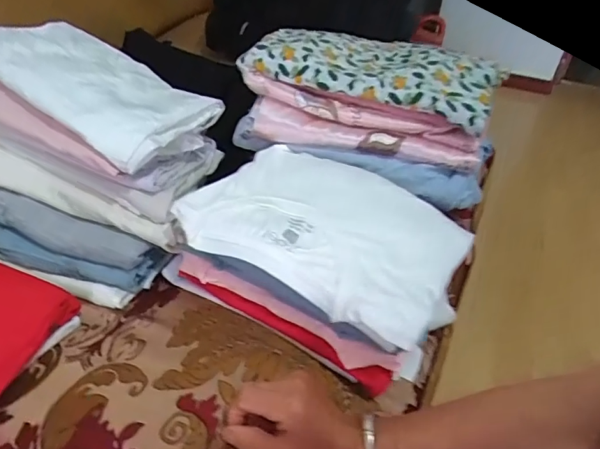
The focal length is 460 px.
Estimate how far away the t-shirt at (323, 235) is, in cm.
48.9
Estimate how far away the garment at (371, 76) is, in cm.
61.6
